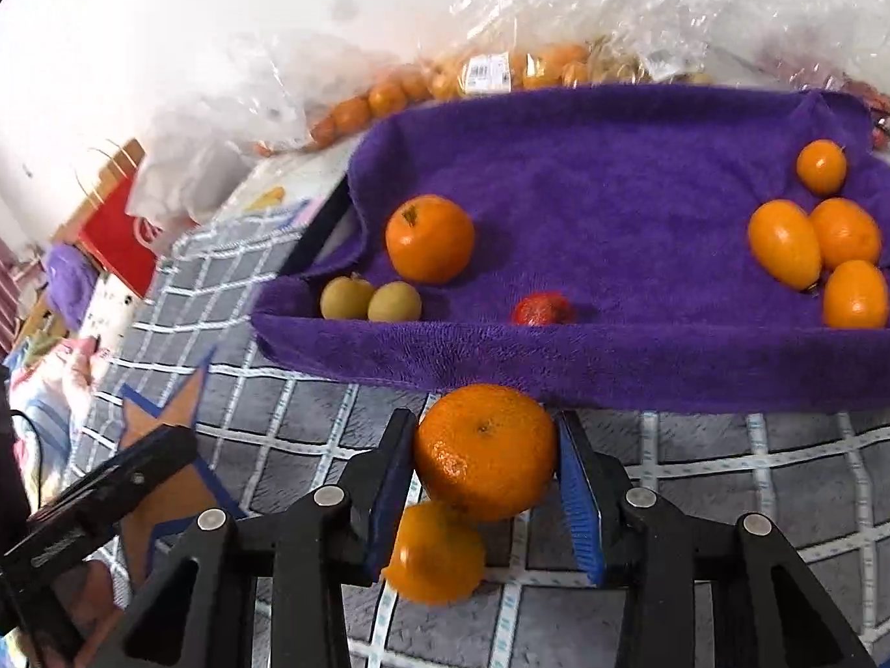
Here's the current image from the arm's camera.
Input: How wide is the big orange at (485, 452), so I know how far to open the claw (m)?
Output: 0.04 m.
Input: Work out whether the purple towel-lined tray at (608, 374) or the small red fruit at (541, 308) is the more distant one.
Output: The small red fruit.
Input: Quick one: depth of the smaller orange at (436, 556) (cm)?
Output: 10 cm.
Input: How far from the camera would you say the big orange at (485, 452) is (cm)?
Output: 10 cm.
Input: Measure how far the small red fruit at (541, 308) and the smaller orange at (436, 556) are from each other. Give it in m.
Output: 0.09 m.
